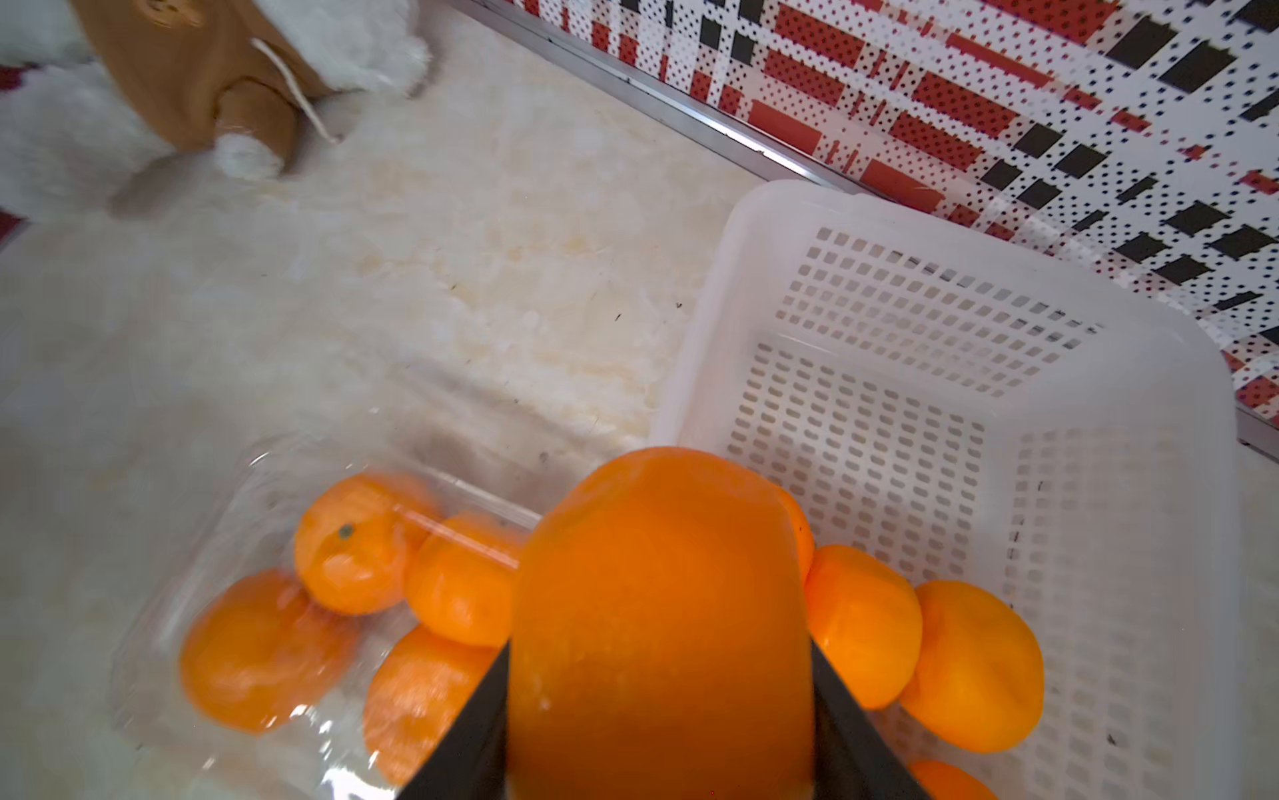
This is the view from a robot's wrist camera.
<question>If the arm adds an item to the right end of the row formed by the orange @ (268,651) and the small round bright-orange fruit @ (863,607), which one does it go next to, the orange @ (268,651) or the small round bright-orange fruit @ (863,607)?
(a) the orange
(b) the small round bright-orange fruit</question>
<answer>b</answer>
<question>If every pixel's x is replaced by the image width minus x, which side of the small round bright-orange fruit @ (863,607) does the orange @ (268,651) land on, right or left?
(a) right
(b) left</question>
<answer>a</answer>
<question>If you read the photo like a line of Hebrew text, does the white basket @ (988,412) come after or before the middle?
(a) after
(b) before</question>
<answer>b</answer>
